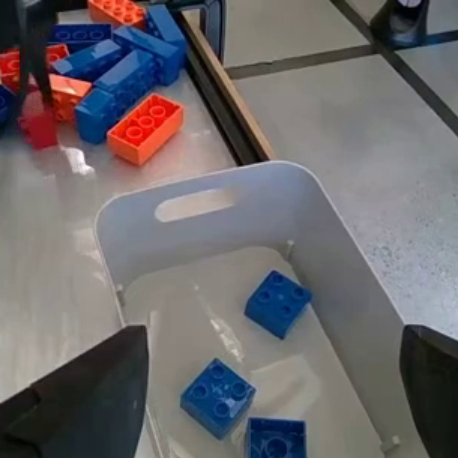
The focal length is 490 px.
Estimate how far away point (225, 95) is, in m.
0.448
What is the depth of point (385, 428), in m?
0.281
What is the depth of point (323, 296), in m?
0.317
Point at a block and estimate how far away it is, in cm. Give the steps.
Pixel: (218, 395)
Opposite edges: (198, 420), (238, 375)
Apparent size = √((238 − 198)² + (420 − 375)²) = 60 px
Actual size ≈ 3.4 cm
Depth = focal length × actual size ÷ apparent size = 490 × 3.4 ÷ 60 = 27.8 cm
